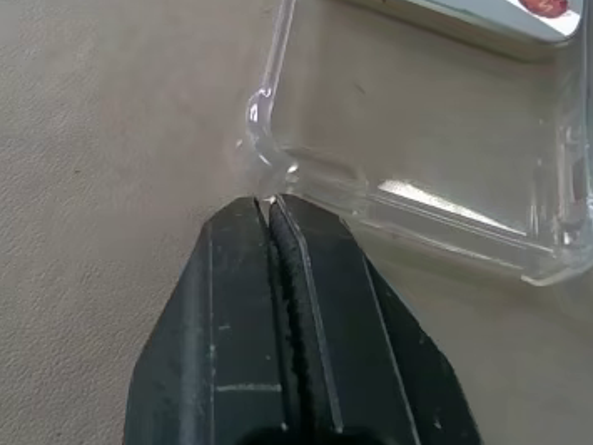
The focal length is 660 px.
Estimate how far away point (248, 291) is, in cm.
6.8
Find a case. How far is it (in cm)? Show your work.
Position in the image: (448, 146)
Edges: (278, 10), (591, 103)
Apparent size = √((591 − 278)² + (103 − 10)²) = 327 px
Physical size ≈ 6.0 cm
Distance = focal length × physical size ÷ apparent size = 660 × 6.0 ÷ 327 = 12.1 cm
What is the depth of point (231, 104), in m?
0.112
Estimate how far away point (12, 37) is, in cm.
11.3
